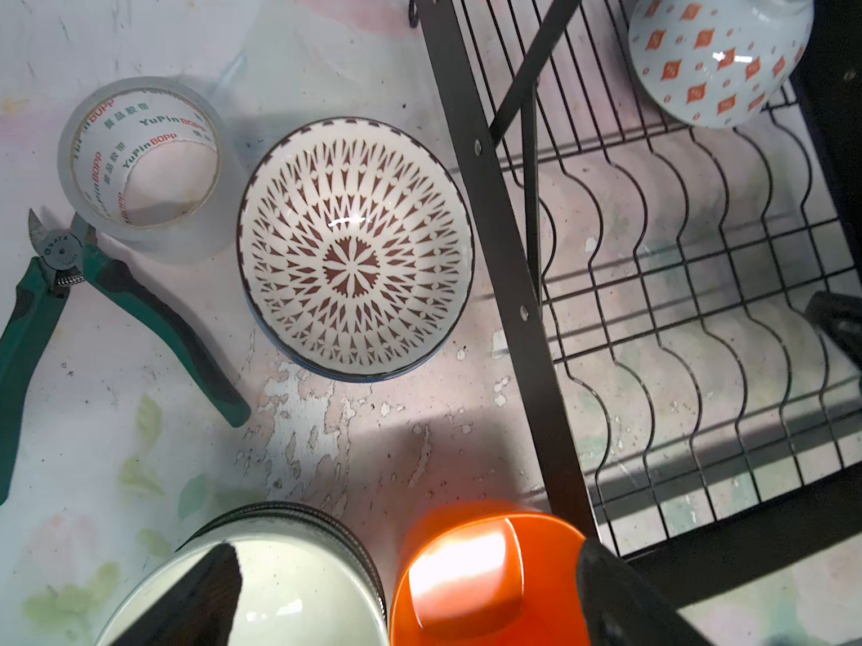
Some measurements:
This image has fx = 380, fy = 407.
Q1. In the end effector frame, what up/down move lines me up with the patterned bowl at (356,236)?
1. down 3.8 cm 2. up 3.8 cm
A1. 2

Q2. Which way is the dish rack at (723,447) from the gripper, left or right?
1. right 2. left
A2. 1

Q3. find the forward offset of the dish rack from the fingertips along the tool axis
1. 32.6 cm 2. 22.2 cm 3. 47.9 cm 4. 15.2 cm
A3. 4

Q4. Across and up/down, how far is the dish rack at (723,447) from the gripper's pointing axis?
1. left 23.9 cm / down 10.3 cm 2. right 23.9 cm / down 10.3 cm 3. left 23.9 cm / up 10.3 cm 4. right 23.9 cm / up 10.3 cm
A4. 2

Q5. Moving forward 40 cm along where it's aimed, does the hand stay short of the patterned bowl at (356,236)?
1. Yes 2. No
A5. 2

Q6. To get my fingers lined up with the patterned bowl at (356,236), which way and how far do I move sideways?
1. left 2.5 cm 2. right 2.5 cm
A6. 1

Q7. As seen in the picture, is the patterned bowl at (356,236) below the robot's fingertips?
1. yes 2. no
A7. 2

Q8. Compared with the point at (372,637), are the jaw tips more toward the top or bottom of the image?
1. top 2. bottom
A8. 1

